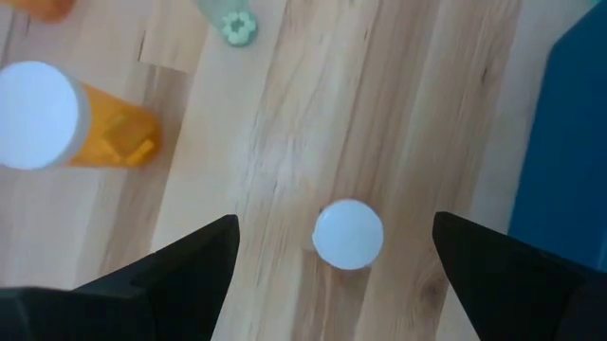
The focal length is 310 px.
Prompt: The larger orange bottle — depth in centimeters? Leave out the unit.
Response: 11.8

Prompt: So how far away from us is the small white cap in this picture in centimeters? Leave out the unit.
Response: 11.0

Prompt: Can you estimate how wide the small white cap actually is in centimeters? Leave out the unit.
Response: 2.5

